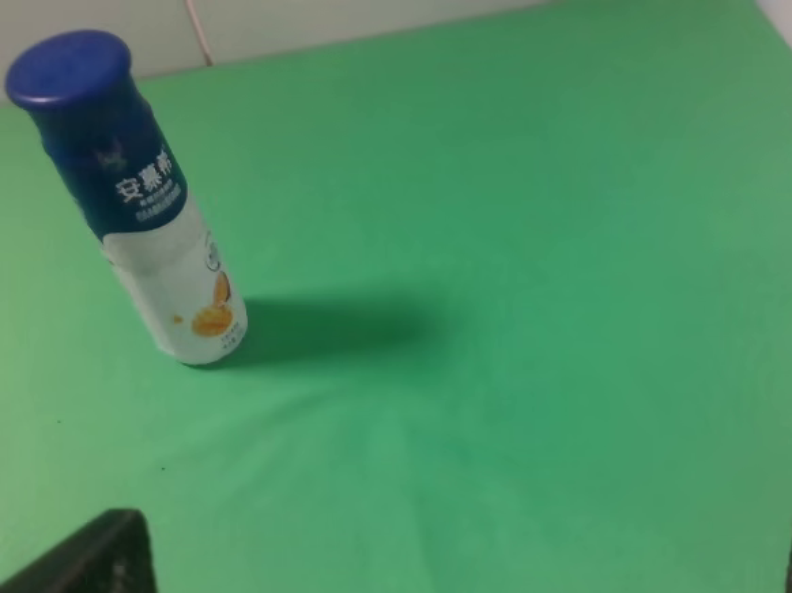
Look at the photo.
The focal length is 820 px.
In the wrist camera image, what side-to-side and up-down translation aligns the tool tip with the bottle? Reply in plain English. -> Aiming the tool tip at the bottle without moving forward requires 13.2 centimetres to the left and 1.4 centimetres up.
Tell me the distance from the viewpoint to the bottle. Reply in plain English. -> The bottle sits 32.9 centimetres from the camera.
